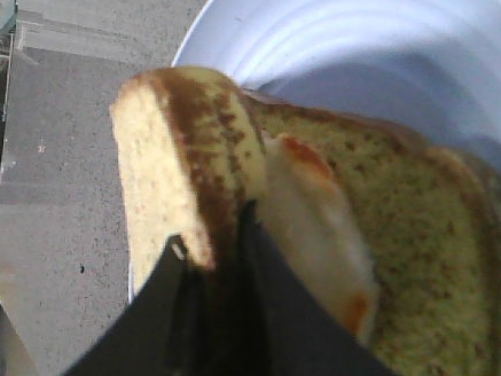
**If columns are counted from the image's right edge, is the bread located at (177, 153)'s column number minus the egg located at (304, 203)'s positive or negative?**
Positive

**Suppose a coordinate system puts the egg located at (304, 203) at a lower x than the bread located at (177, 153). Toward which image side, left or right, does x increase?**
Left

